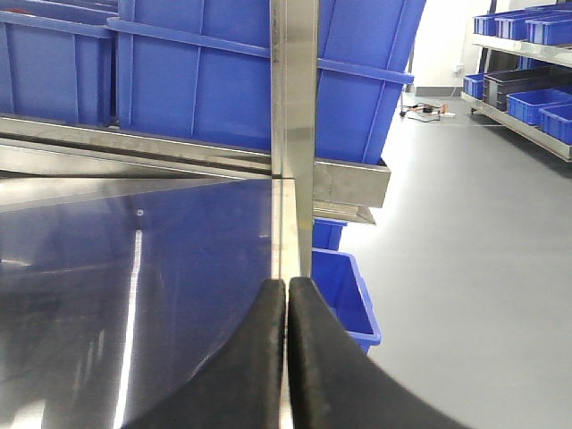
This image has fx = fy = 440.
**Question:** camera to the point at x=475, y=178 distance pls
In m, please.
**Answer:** 2.869 m.

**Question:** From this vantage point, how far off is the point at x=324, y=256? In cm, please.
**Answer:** 128.4 cm.

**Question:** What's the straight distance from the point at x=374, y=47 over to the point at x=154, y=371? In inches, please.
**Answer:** 22.5 in.

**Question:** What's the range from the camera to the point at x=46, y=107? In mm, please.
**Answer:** 714 mm.

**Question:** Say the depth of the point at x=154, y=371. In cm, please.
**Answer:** 31.0 cm.

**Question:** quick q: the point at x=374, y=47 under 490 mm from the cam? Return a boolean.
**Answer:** False

